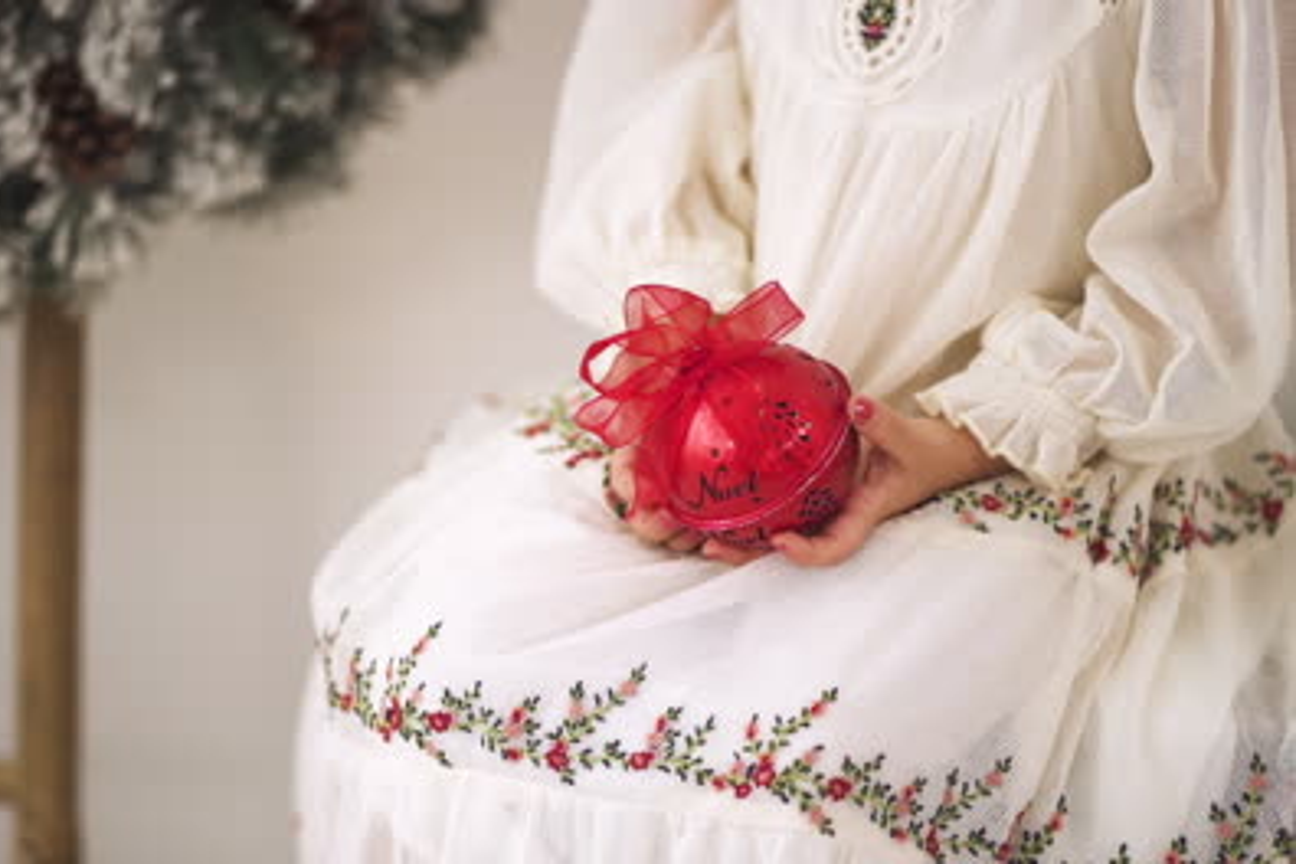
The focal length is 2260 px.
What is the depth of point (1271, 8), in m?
0.849
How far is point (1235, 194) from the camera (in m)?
0.864
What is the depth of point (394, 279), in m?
1.395
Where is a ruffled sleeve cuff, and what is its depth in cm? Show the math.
Location: (1019, 420)
Endpoints: (944, 381), (1091, 456)
Span in pixels = √((1091 − 944)² + (456 − 381)²) = 165 px
True span ≈ 6.3 cm
Depth = focal length × true span ÷ span in pixels = 2260 × 6.3 ÷ 165 = 86.3 cm
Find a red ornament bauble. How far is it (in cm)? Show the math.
Location: (724, 417)
Endpoints: (626, 332), (836, 512)
Span in pixels = √((836 − 626)² + (512 − 332)²) = 277 px
True span ≈ 9.9 cm
Depth = focal length × true span ÷ span in pixels = 2260 × 9.9 ÷ 277 = 80.8 cm
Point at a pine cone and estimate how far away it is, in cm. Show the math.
Location: (83, 126)
Endpoints: (47, 67), (112, 178)
Span in pixels = √((112 − 47)² + (178 − 67)²) = 129 px
True span ≈ 6.2 cm
Depth = focal length × true span ÷ span in pixels = 2260 × 6.2 ÷ 129 = 108.6 cm
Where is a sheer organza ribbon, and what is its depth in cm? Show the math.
Location: (672, 361)
Endpoints: (584, 427), (777, 283)
Span in pixels = √((777 − 584)² + (427 − 283)²) = 241 px
True span ≈ 8.8 cm
Depth = focal length × true span ÷ span in pixels = 2260 × 8.8 ÷ 241 = 82.5 cm
